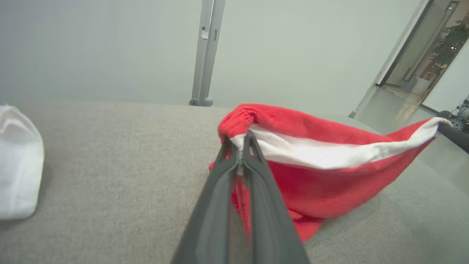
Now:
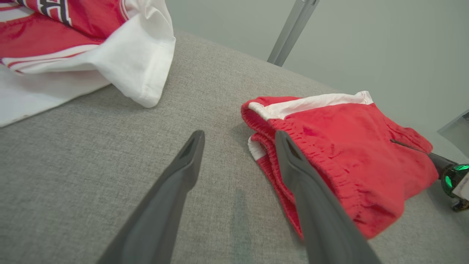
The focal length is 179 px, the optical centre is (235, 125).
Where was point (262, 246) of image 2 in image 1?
out of view
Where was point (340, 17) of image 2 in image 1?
[241, 45]
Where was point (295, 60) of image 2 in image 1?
[217, 88]
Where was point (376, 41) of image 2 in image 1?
[277, 56]
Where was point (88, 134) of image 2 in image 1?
out of view
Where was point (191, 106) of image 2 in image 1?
[76, 197]
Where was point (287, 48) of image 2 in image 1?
[206, 81]
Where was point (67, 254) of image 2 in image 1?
out of view
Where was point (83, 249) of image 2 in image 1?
out of view
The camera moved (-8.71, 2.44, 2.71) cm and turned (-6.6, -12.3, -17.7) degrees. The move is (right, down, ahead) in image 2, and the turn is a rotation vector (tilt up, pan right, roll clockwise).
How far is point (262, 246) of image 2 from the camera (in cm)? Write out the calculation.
Match in image 1: out of view, so can't triangulate
Depth by eye ≈ 12.1 cm
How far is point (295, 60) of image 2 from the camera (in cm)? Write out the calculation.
Match in image 1: (217, 88)
Lens distortion: small
Without the rotation = (217, 88) rotated by (6.6, 12.3, 17.7) degrees = (271, 68)
Disparity in x = 271 − 295 = -24 px
Pixels from centre = 271 − 235 = 36 px
Depth = (focal length × move right − pixels from centre × move ahead) ÷ disparity = (179 × (-8.71) − 36 × 2.71) ÷ (-24) = (-1559.09 − 97.56) ÷ (-24) = -1656.65 ÷ (-24) = 69.0 cm
